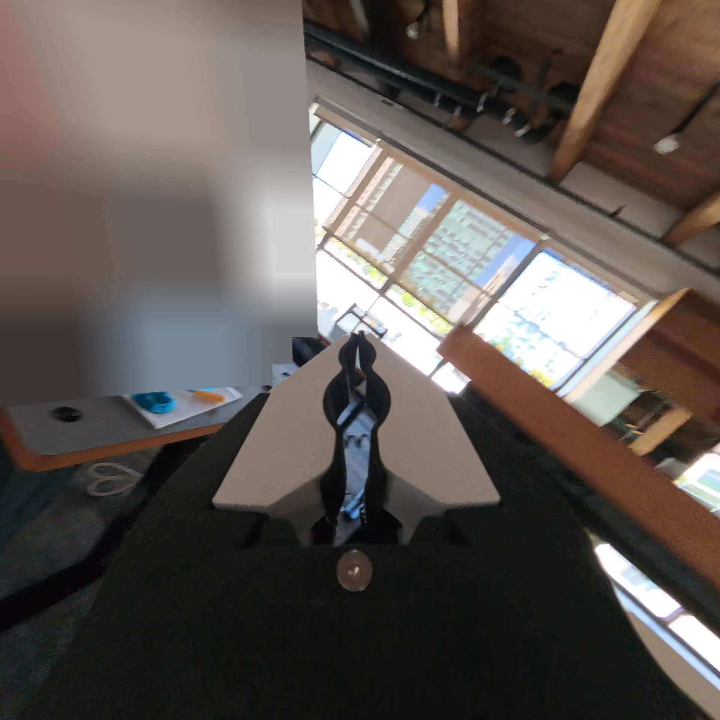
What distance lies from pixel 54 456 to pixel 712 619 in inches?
31.93

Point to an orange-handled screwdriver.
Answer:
(209, 396)

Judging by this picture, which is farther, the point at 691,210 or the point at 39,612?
the point at 691,210

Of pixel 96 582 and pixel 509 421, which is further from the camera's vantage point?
pixel 96 582

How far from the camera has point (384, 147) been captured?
3.936 meters

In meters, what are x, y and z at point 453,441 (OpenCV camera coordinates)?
(0.024, 0.021, 0.078)

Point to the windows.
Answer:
(467, 272)

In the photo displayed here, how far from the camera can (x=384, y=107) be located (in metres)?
3.670

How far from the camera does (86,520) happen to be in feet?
3.340

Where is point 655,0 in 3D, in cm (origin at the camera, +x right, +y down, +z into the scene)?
(166.4, -202.3, 170.2)

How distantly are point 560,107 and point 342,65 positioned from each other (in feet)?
9.175

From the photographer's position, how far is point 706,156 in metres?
2.286

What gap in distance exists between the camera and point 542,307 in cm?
346.8

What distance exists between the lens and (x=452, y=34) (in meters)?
2.504

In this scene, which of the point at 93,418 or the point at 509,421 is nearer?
the point at 509,421

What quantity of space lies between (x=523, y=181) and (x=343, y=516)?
11.947ft

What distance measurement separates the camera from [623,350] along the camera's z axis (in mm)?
2726

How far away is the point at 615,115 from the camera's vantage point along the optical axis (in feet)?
8.163

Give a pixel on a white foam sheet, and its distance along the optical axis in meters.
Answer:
(187, 413), 0.653 meters

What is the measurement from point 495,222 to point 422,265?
0.970 m

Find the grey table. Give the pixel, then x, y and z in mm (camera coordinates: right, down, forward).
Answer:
(97, 432), at (-424, 117, 488)
